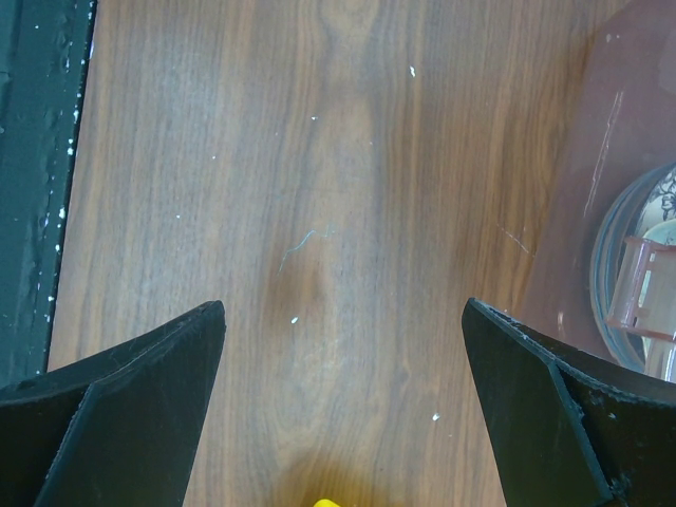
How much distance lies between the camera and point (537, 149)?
0.348 m

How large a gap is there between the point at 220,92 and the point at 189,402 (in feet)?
0.801

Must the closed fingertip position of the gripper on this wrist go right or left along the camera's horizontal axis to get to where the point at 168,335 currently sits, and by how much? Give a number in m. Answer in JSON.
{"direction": "left", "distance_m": 0.045}

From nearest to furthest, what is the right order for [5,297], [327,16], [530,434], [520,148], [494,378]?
[530,434]
[494,378]
[5,297]
[327,16]
[520,148]

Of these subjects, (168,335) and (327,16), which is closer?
(168,335)

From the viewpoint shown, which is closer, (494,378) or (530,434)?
(530,434)

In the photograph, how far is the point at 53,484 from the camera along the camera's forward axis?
66 millimetres

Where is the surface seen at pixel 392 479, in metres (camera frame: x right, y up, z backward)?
(0.037, -0.174, -0.329)

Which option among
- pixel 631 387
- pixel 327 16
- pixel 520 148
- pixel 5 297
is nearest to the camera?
pixel 631 387

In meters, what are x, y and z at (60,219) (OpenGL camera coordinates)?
(-0.191, 0.027, -0.274)

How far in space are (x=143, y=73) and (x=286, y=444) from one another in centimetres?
28.5

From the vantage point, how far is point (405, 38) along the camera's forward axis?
1.057ft

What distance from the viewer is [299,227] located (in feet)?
1.013

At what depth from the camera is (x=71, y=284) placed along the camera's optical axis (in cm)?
27.8

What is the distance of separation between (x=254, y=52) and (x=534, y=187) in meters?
0.248

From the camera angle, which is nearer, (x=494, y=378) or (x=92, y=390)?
(x=92, y=390)

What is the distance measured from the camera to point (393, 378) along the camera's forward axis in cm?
32.7

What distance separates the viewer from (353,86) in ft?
1.032

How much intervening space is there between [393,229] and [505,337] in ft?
0.717

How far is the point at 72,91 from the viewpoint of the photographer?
0.899 ft

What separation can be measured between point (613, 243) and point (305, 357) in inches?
10.06

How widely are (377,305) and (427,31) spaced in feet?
0.722

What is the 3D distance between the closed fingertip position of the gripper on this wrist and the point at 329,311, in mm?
167

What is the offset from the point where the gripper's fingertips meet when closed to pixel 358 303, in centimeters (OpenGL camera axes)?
(1.1, -1.6, -17.0)

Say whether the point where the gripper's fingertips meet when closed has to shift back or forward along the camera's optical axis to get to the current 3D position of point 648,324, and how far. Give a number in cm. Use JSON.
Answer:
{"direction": "forward", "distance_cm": 4.4}

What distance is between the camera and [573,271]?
356 mm

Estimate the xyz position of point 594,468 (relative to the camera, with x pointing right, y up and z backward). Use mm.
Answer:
(43, -36, -71)
